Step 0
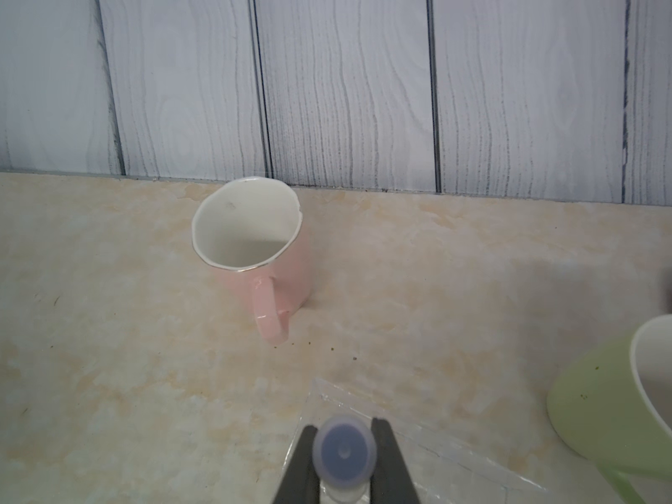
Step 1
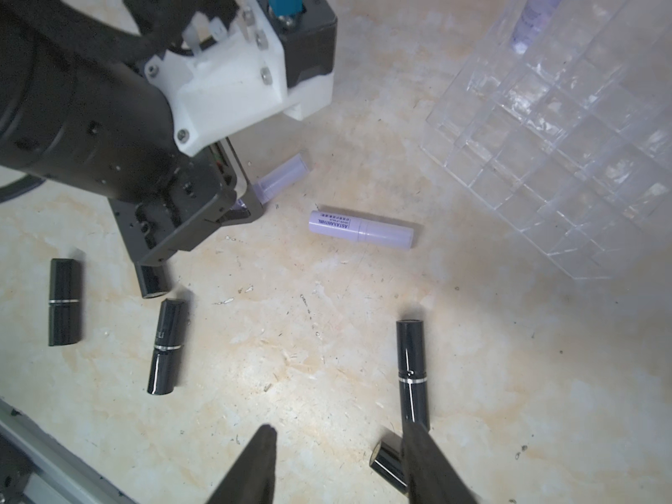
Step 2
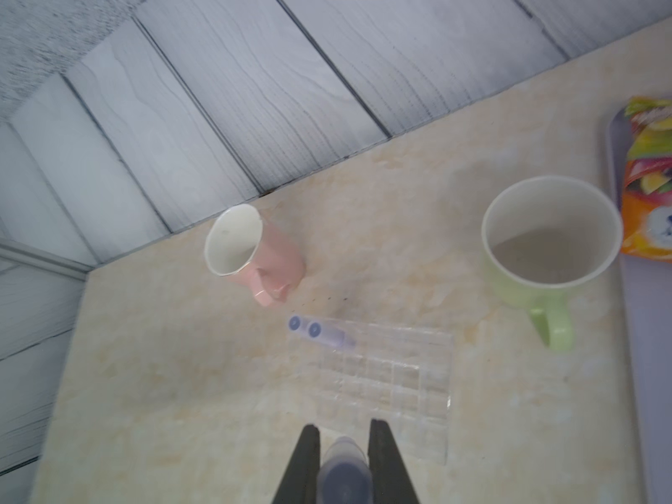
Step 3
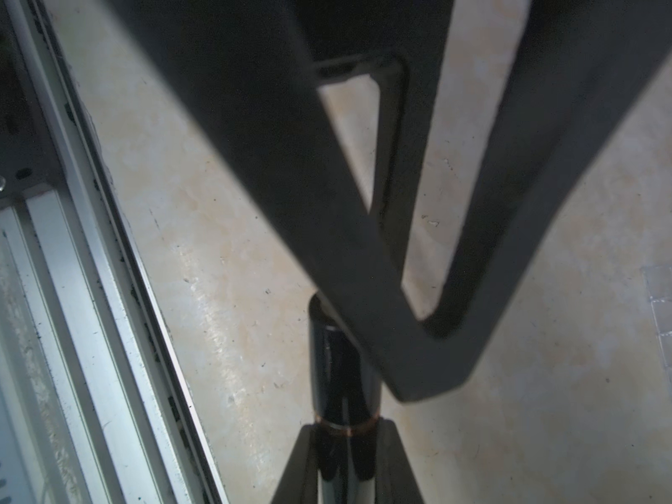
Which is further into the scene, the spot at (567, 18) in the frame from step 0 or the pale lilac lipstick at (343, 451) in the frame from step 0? Of the spot at (567, 18) in the frame from step 0 and the pale lilac lipstick at (343, 451) in the frame from step 0, the one sitting further away is the spot at (567, 18) in the frame from step 0.
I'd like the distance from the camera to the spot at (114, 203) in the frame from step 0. The depth of the spot at (114, 203) in the frame from step 0 is 38 cm.
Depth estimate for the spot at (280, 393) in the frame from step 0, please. The depth of the spot at (280, 393) in the frame from step 0 is 24 cm.
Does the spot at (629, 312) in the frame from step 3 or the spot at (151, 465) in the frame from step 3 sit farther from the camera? In terms of distance to the camera, between the spot at (629, 312) in the frame from step 3 and the spot at (151, 465) in the frame from step 3 the larger belongs to the spot at (629, 312) in the frame from step 3.
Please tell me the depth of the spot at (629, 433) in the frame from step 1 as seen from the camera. In camera coordinates, the spot at (629, 433) in the frame from step 1 has a depth of 18 cm.
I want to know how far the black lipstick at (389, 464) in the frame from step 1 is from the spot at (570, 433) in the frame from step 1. Straight-line distance, the black lipstick at (389, 464) in the frame from step 1 to the spot at (570, 433) in the frame from step 1: 13 cm.
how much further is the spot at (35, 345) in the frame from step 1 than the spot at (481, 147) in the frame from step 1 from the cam Measured from the camera, the spot at (35, 345) in the frame from step 1 sits behind the spot at (481, 147) in the frame from step 1 by 6 cm.
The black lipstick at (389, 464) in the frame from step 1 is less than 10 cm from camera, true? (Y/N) N.
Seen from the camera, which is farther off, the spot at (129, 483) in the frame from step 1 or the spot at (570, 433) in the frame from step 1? Of the spot at (129, 483) in the frame from step 1 and the spot at (570, 433) in the frame from step 1, the more remote from the camera is the spot at (129, 483) in the frame from step 1.
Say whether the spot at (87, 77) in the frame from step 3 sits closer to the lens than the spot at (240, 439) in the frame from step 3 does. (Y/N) N.
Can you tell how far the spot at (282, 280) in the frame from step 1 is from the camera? Along the camera's viewing axis, the spot at (282, 280) in the frame from step 1 is 24 cm out.
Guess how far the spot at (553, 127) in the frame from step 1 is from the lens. The camera is separated from the spot at (553, 127) in the frame from step 1 by 21 cm.
